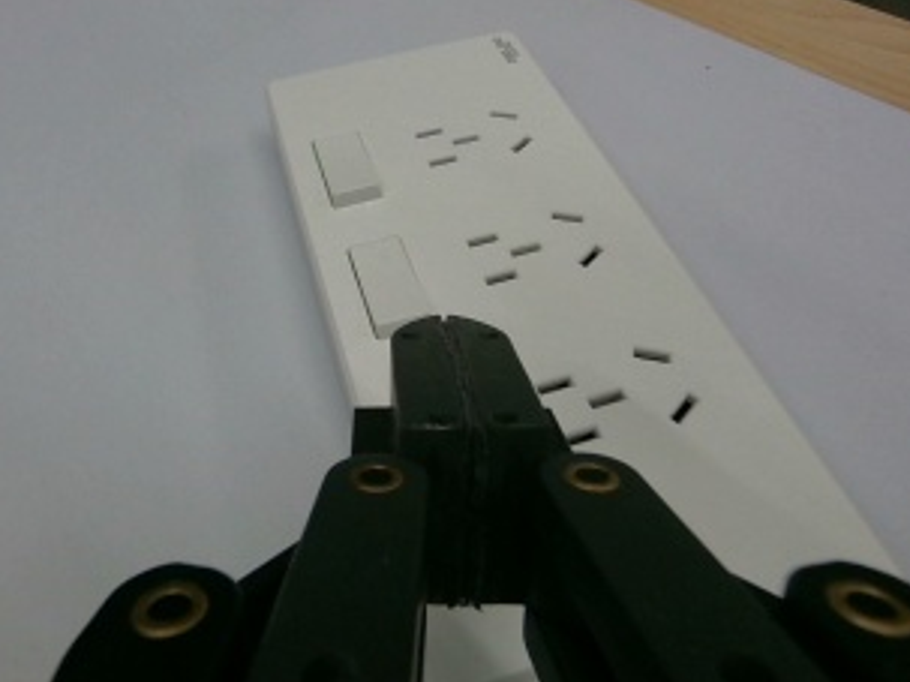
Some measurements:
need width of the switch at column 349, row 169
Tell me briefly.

Somewhere near 1.4 centimeters.

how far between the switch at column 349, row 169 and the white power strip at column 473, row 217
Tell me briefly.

About 3.8 centimeters apart.

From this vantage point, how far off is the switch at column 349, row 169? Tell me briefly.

Estimated at 18.1 centimeters.

